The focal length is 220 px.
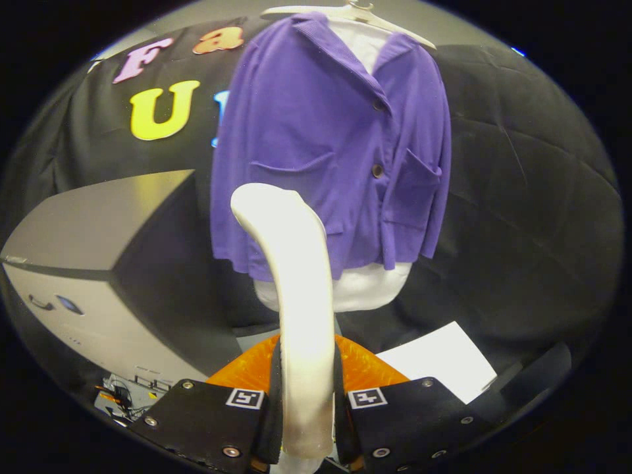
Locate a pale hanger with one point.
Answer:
(354, 15)

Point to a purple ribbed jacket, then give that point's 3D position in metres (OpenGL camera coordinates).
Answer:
[334, 145], at (0.027, 0.152, -0.284)

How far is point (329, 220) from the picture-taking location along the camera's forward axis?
0.332m

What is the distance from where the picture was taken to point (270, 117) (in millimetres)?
246

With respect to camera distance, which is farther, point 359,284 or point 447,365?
point 447,365

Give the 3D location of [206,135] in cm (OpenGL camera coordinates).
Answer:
(-42.4, 46.4, -68.4)

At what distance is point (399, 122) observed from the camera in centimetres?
27.3

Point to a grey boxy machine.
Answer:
[103, 276]

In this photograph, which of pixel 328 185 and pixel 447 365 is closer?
pixel 328 185

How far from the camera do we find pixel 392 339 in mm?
864

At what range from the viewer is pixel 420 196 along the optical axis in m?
0.340

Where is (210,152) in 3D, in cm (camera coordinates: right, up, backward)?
(-41.1, 39.2, -72.5)

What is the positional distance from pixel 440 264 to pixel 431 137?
2.023 ft

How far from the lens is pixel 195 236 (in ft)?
1.210

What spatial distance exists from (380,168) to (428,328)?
0.816m

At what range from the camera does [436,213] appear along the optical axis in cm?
38.0

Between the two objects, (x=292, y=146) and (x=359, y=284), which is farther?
(x=359, y=284)

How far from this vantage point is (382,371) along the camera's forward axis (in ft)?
0.276

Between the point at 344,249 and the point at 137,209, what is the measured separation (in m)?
0.303

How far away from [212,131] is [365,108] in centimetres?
69.1
